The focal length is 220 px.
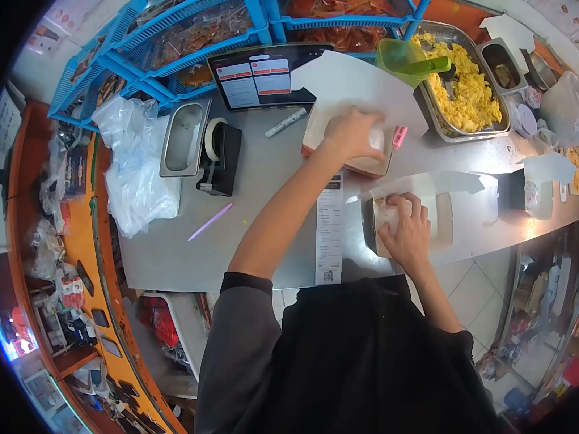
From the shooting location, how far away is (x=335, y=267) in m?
0.462

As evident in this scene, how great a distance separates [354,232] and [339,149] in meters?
0.208

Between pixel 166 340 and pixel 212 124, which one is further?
pixel 166 340

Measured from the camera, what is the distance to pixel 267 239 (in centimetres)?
28.8

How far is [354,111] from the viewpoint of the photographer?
34.5 cm

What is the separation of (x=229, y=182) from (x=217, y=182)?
43 millimetres

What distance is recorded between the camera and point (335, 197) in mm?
466

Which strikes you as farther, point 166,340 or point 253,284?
point 166,340

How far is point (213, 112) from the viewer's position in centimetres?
49.4

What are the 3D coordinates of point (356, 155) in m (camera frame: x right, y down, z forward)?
(0.106, -0.100, 0.338)

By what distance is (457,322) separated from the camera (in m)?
0.277

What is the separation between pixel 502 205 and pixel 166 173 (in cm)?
83.3

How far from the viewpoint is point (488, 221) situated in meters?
0.395

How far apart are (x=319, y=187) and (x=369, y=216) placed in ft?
0.642

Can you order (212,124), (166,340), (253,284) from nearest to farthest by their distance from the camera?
(253,284) → (212,124) → (166,340)

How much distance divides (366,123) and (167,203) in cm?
47.3

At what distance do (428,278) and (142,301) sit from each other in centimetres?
151.4

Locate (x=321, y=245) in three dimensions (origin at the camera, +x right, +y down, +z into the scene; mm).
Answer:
(67, 60, 471)

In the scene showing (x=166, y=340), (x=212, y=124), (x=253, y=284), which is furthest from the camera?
(x=166, y=340)

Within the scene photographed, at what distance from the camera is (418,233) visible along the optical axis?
1.178 feet

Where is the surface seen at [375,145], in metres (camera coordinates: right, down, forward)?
(0.166, -0.142, 0.397)

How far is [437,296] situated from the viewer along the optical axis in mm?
304
